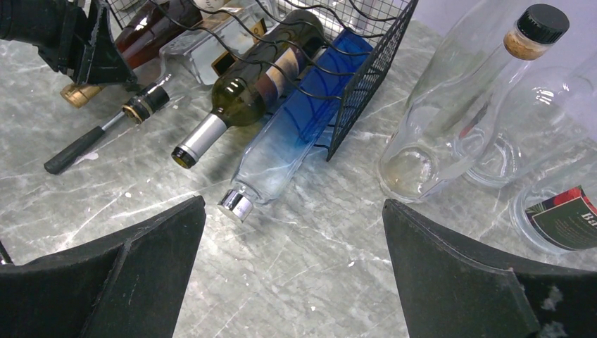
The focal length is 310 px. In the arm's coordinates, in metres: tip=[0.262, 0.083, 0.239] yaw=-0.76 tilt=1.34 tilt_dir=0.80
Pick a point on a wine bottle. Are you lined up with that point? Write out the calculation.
Wine bottle: at (247, 89)
Going straight down, the gripper lands at: (284, 273)
Gap right in the image ~ -0.054 m
Gap up in the image ~ 0.207 m
Image right, in the arm's axes = (cos(yaw), sin(yaw)) = (cos(-0.76), sin(-0.76)) = (0.725, -0.689)
Image up, in the arm's axes = (-sin(yaw), cos(yaw)) = (0.689, 0.725)
Move = gap right * image right + gap up * image up = -0.054 * (0.725, -0.689) + 0.207 * (0.689, 0.725) = (0.103, 0.187) m
New position = tip + move = (0.262, 0.083) + (0.103, 0.187) = (0.365, 0.270) m
Distance to move = sqrt(0.103**2 + 0.187**2) = 0.213 m
Lined up (within 0.02 m)? 0.213 >= 0.02, so no
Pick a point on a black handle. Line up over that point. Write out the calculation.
Black handle: at (63, 160)
Going straight down, the gripper lands at: (284, 273)
Gap right in the image ~ -0.287 m
Gap up in the image ~ 0.131 m
Image right, in the arm's axes = (cos(yaw), sin(yaw)) = (cos(-0.76), sin(-0.76)) = (0.725, -0.689)
Image up, in the arm's axes = (-sin(yaw), cos(yaw)) = (0.689, 0.725)
Move = gap right * image right + gap up * image up = -0.287 * (0.725, -0.689) + 0.131 * (0.689, 0.725) = (-0.118, 0.293) m
New position = tip + move = (0.262, 0.083) + (-0.118, 0.293) = (0.144, 0.376) m
Distance to move = sqrt((-0.118)**2 + 0.293**2) = 0.316 m
Lined up already (within 0.02 m)? 0.316 >= 0.02, so no
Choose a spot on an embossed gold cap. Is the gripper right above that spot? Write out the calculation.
Embossed gold cap: at (77, 94)
Going straight down, the gripper lands at: (284, 273)
Gap right in the image ~ -0.278 m
Gap up in the image ~ 0.211 m
Image right, in the arm's axes = (cos(yaw), sin(yaw)) = (cos(-0.76), sin(-0.76)) = (0.725, -0.689)
Image up, in the arm's axes = (-sin(yaw), cos(yaw)) = (0.689, 0.725)
Move = gap right * image right + gap up * image up = -0.278 * (0.725, -0.689) + 0.211 * (0.689, 0.725) = (-0.056, 0.345) m
New position = tip + move = (0.262, 0.083) + (-0.056, 0.345) = (0.206, 0.428) m
Distance to move = sqrt((-0.056)**2 + 0.345**2) = 0.350 m
Lined up (within 0.02 m)? 0.350 >= 0.02, so no
